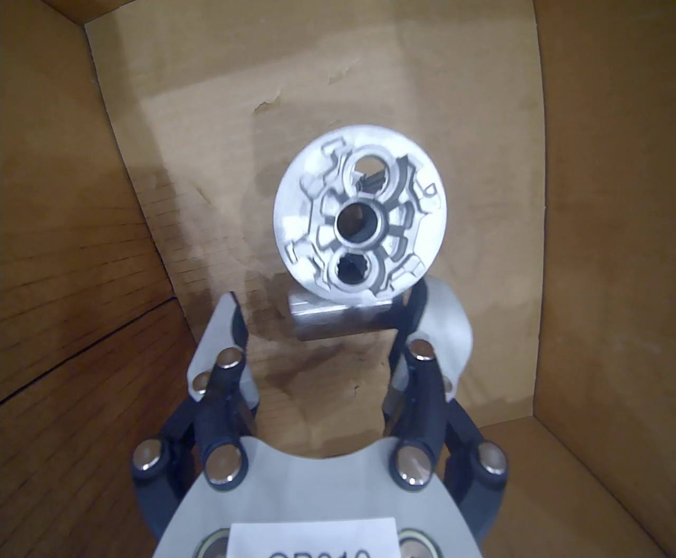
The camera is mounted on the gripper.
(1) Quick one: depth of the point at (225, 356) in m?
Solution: Approximately 0.082 meters.
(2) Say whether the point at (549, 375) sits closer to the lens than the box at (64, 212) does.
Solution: No.
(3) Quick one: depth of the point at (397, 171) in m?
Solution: Approximately 0.076 meters.
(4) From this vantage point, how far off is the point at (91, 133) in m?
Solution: Approximately 0.104 meters.
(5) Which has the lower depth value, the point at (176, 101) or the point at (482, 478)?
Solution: The point at (482, 478).
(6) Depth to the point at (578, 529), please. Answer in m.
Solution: Approximately 0.110 meters.
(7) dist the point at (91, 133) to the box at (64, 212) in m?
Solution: Approximately 0.044 meters.
